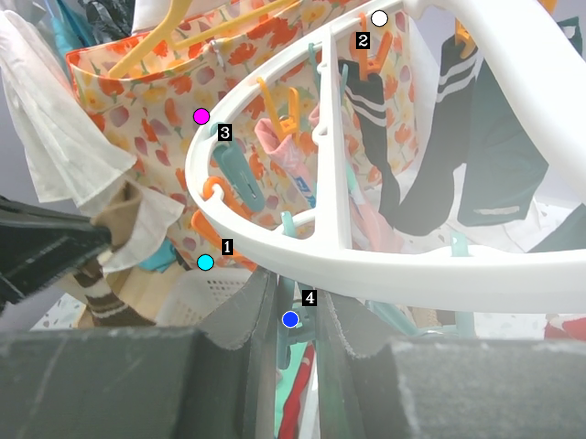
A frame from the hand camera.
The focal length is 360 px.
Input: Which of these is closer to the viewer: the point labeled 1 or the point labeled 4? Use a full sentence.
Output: Of the point labeled 1 and the point labeled 4, the shallower in depth is the point labeled 4.
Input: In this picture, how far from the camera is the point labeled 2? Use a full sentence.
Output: The point labeled 2 sits 31.6 centimeters from the camera.
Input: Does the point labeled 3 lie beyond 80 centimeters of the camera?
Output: no
